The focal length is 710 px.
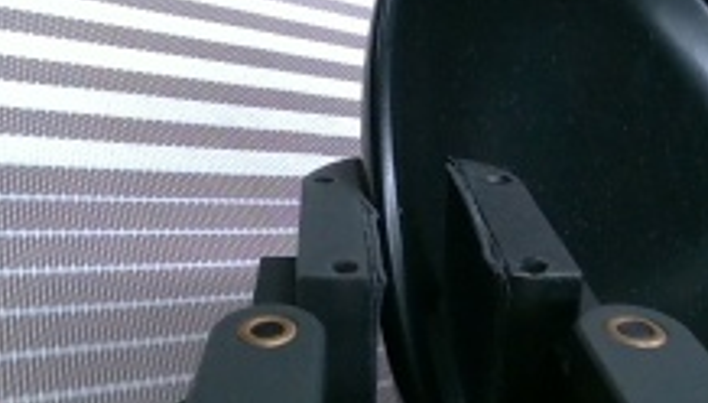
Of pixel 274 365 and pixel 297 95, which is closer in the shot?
pixel 274 365

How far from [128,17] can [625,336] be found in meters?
0.26

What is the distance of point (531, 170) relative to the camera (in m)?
0.18

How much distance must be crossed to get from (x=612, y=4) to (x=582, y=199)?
6.1cm

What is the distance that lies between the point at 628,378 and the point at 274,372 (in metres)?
0.03

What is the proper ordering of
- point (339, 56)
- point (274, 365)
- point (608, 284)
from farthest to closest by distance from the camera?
1. point (339, 56)
2. point (608, 284)
3. point (274, 365)

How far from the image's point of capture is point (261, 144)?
29.1 centimetres

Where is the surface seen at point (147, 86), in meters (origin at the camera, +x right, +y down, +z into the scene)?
(-0.080, -0.045, 0.273)

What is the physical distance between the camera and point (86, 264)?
223mm

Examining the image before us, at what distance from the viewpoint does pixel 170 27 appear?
29.5 centimetres

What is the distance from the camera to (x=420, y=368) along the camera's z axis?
0.289 ft

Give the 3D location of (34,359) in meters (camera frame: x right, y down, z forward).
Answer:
(-0.091, 0.045, 0.200)

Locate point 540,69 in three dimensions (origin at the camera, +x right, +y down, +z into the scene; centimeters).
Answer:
(4.9, -3.4, 18.4)

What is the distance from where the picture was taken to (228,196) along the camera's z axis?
0.880 feet

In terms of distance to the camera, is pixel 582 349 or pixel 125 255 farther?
pixel 125 255

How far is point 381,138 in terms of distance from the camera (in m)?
0.10

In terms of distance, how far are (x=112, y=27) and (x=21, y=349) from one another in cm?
13.5

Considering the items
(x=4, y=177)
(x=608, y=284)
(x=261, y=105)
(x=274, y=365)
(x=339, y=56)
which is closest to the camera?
(x=274, y=365)

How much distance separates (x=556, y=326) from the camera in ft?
0.24

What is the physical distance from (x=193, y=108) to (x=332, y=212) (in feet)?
0.67

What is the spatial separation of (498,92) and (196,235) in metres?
0.13

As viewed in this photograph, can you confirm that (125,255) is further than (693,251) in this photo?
Yes

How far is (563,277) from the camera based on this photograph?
0.240ft
